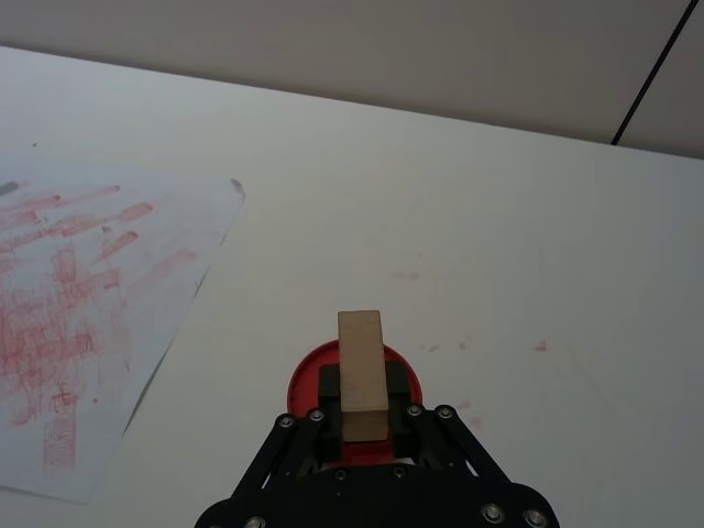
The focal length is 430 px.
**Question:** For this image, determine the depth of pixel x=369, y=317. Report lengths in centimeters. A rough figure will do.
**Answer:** About 17 cm.

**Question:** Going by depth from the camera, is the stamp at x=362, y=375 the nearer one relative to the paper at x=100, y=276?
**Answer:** Yes.

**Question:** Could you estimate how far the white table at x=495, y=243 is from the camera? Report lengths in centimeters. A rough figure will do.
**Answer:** The camera is 28 cm from the white table at x=495, y=243.

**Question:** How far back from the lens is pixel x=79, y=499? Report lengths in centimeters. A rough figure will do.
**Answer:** 19 cm.

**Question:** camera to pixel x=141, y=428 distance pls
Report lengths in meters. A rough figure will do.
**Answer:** Looks like 0.20 m.

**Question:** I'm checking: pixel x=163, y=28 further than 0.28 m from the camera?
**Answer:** Yes.

